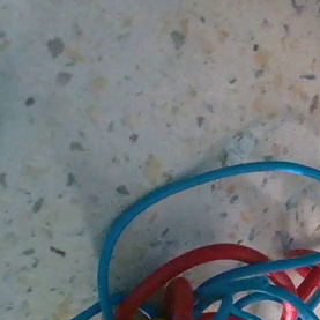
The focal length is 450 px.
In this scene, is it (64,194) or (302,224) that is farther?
(302,224)

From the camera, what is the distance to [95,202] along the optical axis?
0.08m

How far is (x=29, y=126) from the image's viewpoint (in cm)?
6.7

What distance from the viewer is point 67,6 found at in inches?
2.52

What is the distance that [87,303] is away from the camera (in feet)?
0.27

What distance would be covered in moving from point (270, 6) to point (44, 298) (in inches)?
2.54

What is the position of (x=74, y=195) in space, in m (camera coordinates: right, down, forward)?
(-0.014, 0.006, 0.074)

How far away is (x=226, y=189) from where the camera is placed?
0.09 meters

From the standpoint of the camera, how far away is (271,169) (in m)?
0.09

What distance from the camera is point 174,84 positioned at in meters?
0.08

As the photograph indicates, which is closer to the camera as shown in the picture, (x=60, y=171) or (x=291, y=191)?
(x=60, y=171)

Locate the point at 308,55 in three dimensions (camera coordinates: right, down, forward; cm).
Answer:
(2.9, -2.0, 8.7)

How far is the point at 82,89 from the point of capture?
0.07 meters

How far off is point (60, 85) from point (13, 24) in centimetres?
1.1

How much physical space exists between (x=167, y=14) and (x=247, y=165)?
0.03 meters

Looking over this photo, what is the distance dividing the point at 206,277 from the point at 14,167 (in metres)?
0.05

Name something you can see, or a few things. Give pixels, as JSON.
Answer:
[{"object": "red strand", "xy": [176, 312]}]
